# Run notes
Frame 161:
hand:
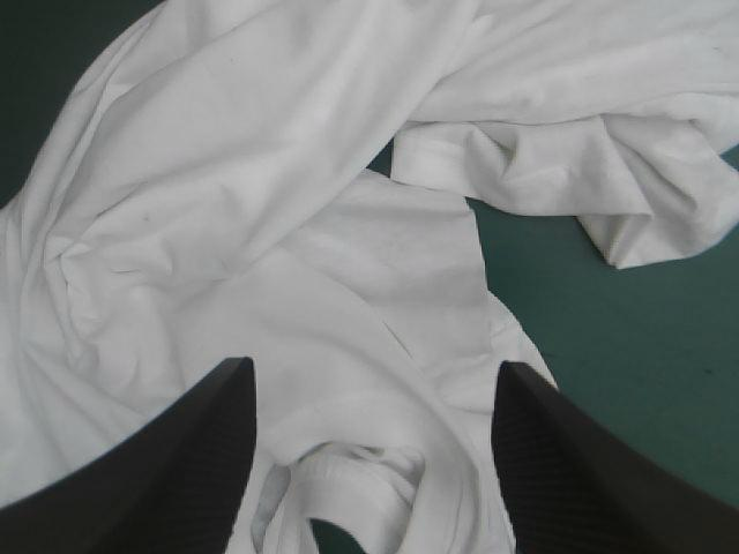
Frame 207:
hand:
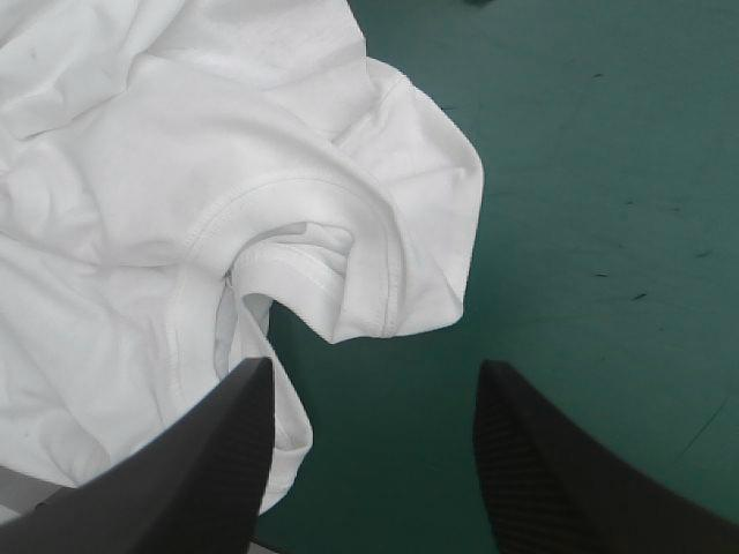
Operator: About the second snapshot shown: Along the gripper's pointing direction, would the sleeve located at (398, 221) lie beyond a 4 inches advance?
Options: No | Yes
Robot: Yes
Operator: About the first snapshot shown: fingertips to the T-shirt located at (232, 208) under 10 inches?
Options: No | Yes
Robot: Yes
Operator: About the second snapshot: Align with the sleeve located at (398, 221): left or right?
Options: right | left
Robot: right
